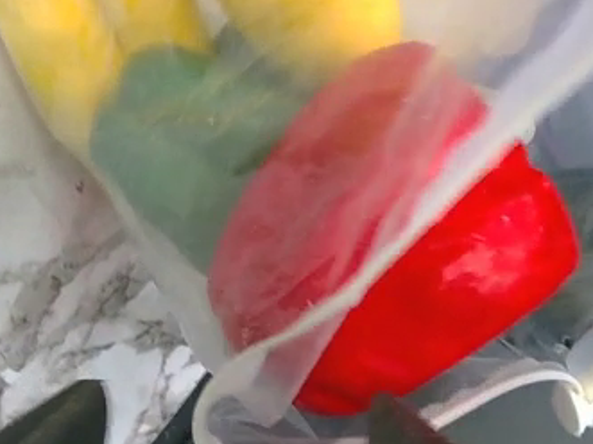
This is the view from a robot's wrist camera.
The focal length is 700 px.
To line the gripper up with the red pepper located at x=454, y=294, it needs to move 5.0 centimeters right.
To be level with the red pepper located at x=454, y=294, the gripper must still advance 2.5 centimeters.
